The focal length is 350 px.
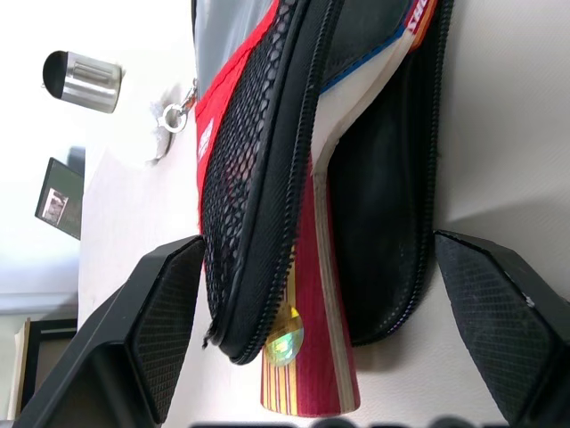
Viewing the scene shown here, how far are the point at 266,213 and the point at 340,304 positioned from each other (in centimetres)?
4.4

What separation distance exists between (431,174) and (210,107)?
94 millimetres

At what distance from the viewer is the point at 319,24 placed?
0.274 feet

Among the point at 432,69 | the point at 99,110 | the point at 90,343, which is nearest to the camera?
the point at 90,343

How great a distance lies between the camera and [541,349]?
6.2 centimetres

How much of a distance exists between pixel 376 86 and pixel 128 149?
289 millimetres

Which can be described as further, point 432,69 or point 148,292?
point 432,69

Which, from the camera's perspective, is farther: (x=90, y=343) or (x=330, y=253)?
(x=330, y=253)

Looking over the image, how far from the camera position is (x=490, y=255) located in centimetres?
7.8

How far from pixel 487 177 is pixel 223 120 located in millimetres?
89

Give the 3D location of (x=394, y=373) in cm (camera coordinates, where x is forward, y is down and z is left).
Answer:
(11.2, 5.1, -3.6)

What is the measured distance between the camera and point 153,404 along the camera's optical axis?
0.222 feet

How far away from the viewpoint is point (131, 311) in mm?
63

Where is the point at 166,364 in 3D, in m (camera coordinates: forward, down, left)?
(0.074, 0.032, 0.024)

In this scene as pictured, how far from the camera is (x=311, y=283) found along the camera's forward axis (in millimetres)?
103

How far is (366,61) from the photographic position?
10.7cm

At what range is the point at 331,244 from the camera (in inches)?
4.46

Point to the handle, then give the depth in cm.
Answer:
(306, 358), 9.9 cm
